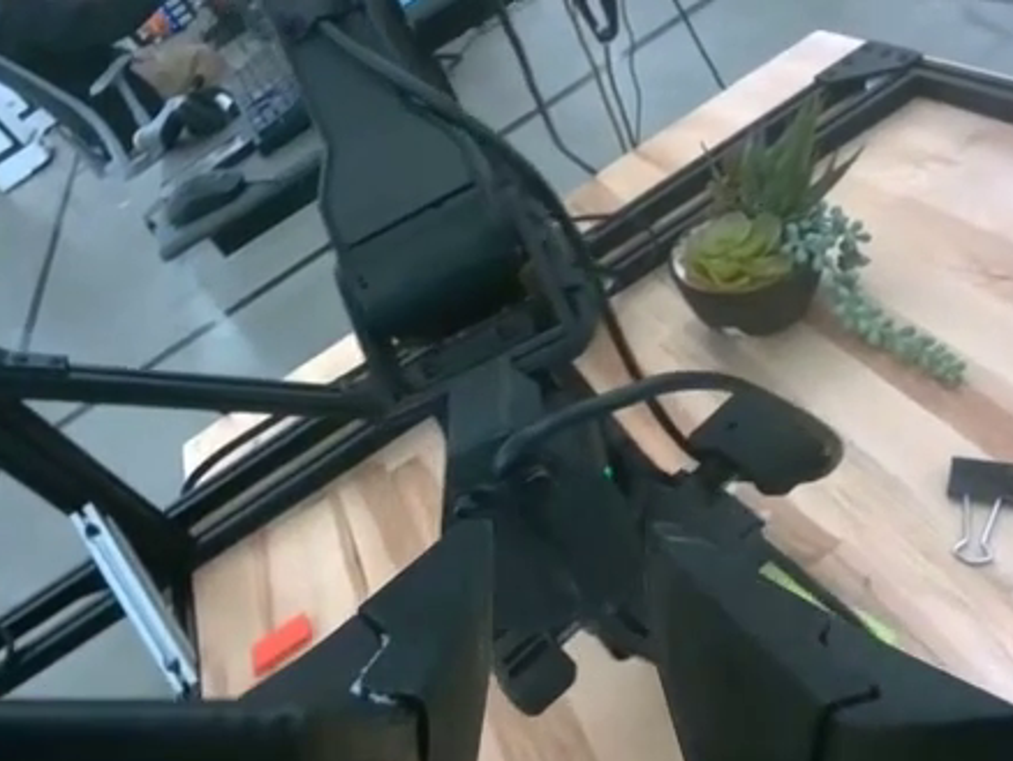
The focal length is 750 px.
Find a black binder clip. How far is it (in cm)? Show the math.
Position in the image: (988, 482)
Opposite edges: (986, 461), (986, 563)
Size in the image = 563 − 461 = 102 px
Actual size ≈ 5.3 cm
Depth = focal length × actual size ÷ size in the image = 750 × 5.3 ÷ 102 = 39.0 cm
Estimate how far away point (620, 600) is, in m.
0.249
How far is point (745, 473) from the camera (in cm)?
34.4
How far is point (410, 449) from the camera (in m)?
0.607
